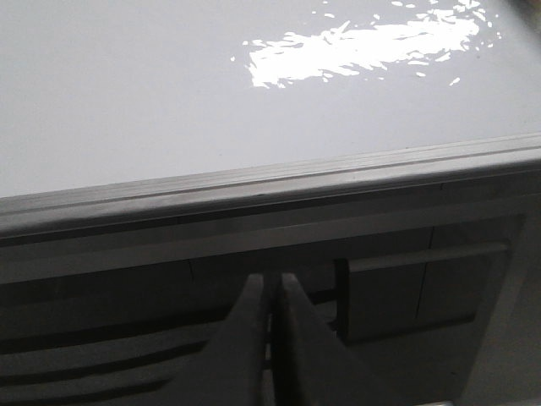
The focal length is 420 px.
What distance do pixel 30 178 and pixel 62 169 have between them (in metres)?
0.018

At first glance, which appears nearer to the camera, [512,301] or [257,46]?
[257,46]

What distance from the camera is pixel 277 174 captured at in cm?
24.3

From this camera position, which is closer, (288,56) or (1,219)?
(1,219)

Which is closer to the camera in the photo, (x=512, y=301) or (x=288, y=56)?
(x=288, y=56)

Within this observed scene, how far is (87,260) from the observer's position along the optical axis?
0.862ft

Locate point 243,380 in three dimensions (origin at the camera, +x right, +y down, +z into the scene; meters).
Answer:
(-0.004, 0.031, 0.066)

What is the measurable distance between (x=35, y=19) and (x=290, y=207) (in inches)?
7.58

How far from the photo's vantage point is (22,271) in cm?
26.0

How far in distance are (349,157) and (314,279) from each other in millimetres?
139

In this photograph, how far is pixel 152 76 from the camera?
0.252 meters

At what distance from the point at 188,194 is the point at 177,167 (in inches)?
0.76

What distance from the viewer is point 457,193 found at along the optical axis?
265mm

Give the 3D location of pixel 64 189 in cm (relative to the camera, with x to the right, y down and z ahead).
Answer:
(-11.6, 0.2, 23.6)

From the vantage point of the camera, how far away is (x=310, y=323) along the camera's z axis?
0.284ft

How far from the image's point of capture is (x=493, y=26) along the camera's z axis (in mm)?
265

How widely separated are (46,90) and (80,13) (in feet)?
0.172

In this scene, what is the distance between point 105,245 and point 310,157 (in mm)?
133

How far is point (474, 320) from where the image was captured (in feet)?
1.370

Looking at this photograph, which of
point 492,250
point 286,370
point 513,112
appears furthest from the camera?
point 492,250

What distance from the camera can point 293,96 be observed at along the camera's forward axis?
25.3cm

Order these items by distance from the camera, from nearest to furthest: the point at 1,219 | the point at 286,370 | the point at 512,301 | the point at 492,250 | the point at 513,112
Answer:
the point at 286,370 < the point at 1,219 < the point at 513,112 < the point at 492,250 < the point at 512,301

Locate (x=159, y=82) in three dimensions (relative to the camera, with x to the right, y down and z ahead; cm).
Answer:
(-6.7, -6.2, 25.2)
